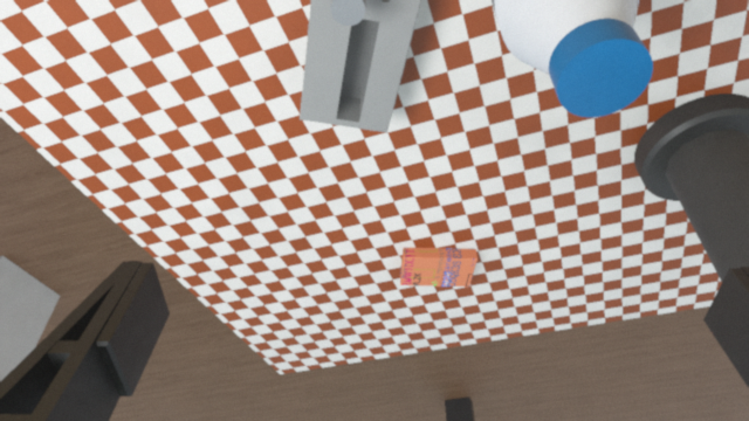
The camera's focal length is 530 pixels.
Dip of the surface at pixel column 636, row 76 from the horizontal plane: 0°
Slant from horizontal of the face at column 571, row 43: 90°
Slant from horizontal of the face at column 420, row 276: 0°
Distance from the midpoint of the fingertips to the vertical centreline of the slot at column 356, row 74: 93 mm
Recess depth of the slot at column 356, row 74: 26 mm
